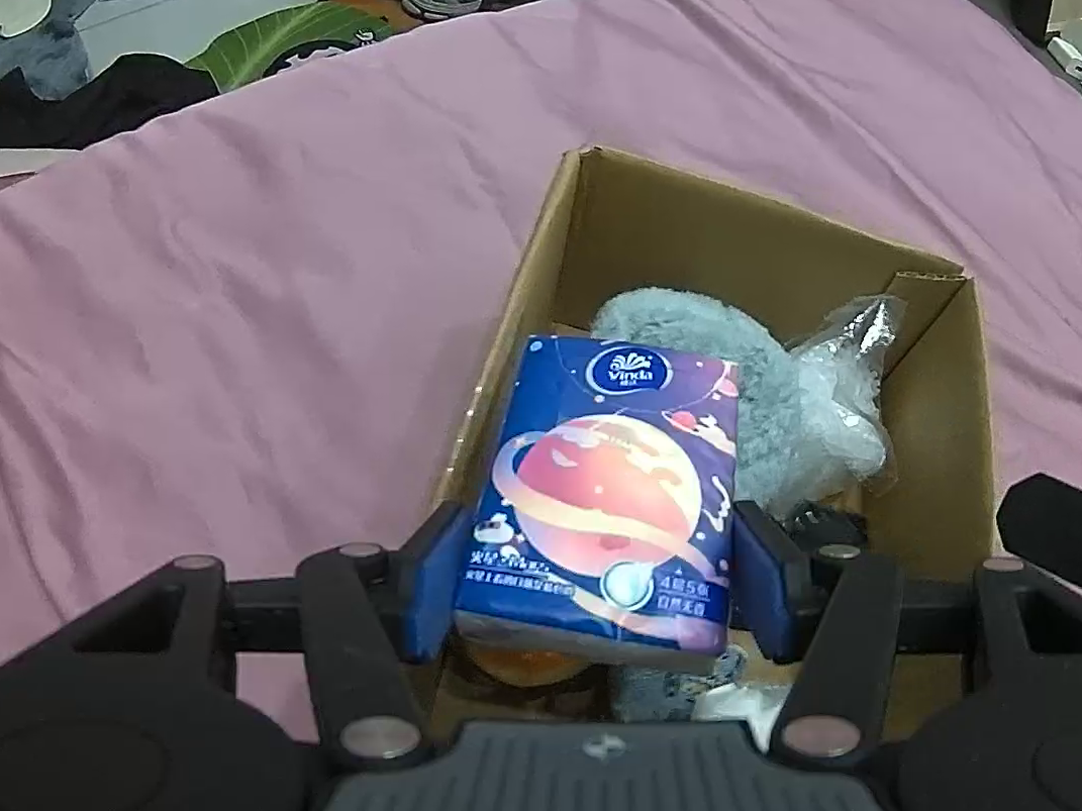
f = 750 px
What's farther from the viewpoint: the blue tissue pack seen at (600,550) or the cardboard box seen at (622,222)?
the cardboard box
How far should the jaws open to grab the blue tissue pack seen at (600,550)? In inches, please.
1.8 inches
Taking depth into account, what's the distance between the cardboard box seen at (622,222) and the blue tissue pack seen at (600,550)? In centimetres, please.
15.9 centimetres
